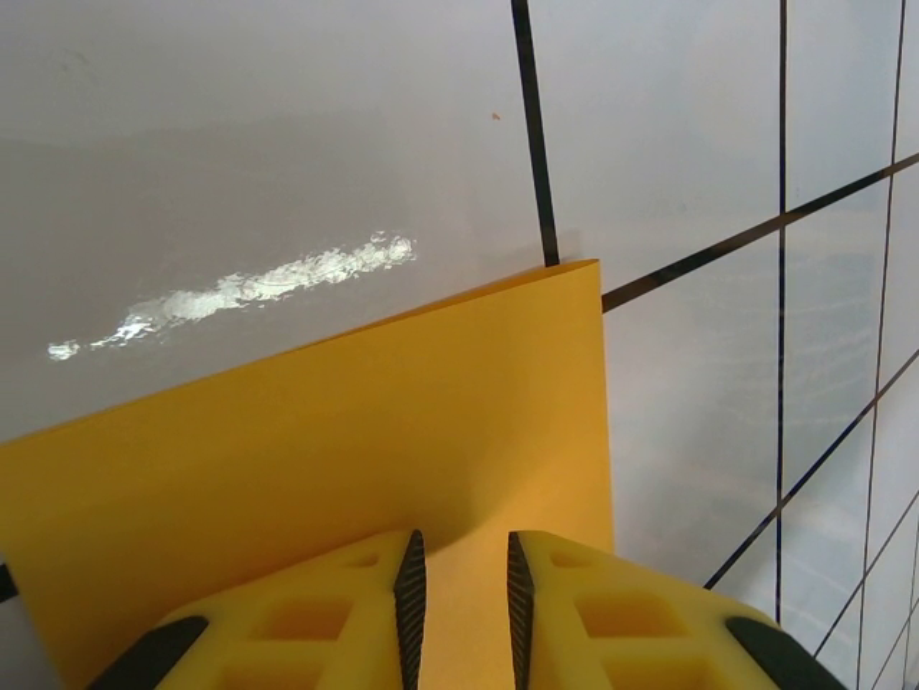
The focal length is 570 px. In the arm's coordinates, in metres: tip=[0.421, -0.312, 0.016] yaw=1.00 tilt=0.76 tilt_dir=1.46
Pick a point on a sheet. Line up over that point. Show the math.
Sheet: at (345, 446)
Where the gripper would land: (444, 543)
Gap right in the picture ~ -0.018 m
Gap up in the picture ~ 0.021 m
Picture right, in the arm's axes = (cos(yaw), sin(yaw)) = (cos(1.00), sin(1.00)) = (0.540, 0.841)
Picture up, in the arm's axes = (-sin(yaw), cos(yaw)) = (-0.841, 0.540)
Move = gap right * picture right + gap up * picture up = -0.018 * (0.540, 0.841) + 0.021 * (-0.841, 0.540) = (-0.027, -0.004) m
Target = tip + move = (0.421, -0.312) + (-0.027, -0.004) = (0.394, -0.316) m
Length of the move = sqrt((-0.027)**2 + (-0.004)**2) = 0.027 m
Lined up already (within 0.02 m)? 0.027 >= 0.02, so no
